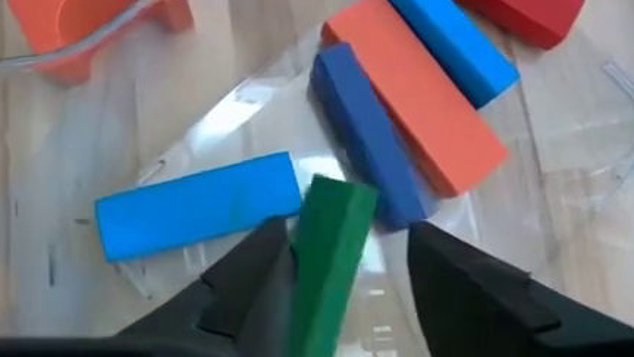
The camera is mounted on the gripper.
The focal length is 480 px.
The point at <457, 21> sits 19.9 cm from the camera.
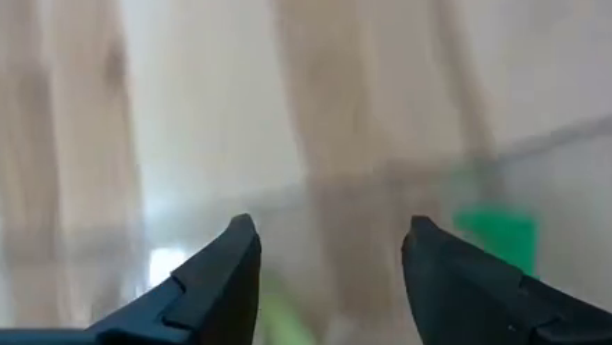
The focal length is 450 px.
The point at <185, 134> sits 24.0 cm from the camera.
